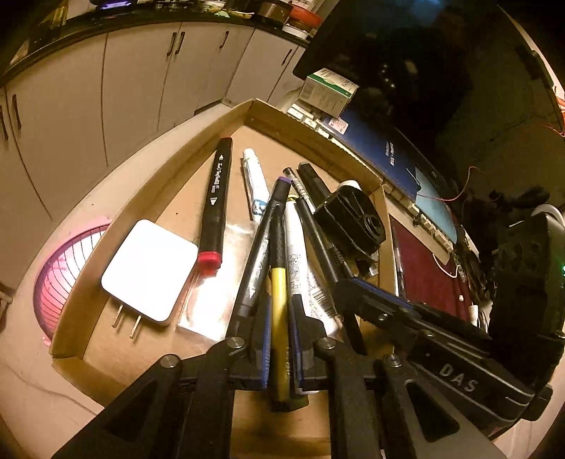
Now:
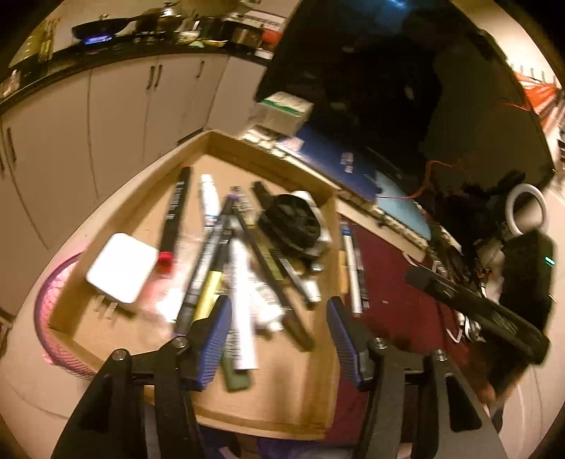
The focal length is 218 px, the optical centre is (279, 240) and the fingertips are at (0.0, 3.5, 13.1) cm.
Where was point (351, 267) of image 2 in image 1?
[393, 268]
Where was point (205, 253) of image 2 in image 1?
[258, 250]
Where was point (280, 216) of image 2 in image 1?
[346, 212]
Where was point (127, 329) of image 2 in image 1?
[156, 346]
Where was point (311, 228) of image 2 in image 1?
[375, 229]
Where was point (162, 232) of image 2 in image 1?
[201, 219]
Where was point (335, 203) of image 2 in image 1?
[384, 198]
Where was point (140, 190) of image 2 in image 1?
[171, 164]
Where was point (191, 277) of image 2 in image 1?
[241, 282]
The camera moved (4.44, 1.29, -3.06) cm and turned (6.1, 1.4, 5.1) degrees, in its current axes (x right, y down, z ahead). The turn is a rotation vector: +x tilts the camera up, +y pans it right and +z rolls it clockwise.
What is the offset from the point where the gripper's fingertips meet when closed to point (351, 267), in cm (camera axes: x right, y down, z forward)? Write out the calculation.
In image 1: (393, 268)
Lens distortion: too large to triangulate
Depth by eye ~ 27.3 cm
Right of the camera ~ 9.5 cm
Down from the camera ~ 3.5 cm
Offset = (right, down, depth) - fingertips = (9.5, 3.5, 27.3) - (0.0, 3.5, 13.1) = (9.5, 0.0, 14.2) cm
Between the fingers? no
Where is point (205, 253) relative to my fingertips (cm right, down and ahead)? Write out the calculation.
In image 1: (258, 250)
Lens distortion: small
Without the rotation = (258, 250) rotated by (-6.1, -1.4, -5.1) degrees = (254, 276)
Shift in x = 254 - 205 = 49 px
Pixels from centre = 254 - 279 = -25 px
Depth = (focal length * move right - pixels from centre * move ahead) / shift = (218 * 4.44 - (-25) * (-3.06)) / 49 = (967.92 - 76.5) / 49 = 891.42 / 49 = 18.2 cm
Right of the camera ~ -6.5 cm
Down from the camera ~ 1.1 cm
Offset = (right, down, depth) - fingertips = (-6.5, 1.1, 18.2) - (0.0, 3.5, 13.1) = (-6.5, -2.4, 5.1) cm
Between the fingers? no
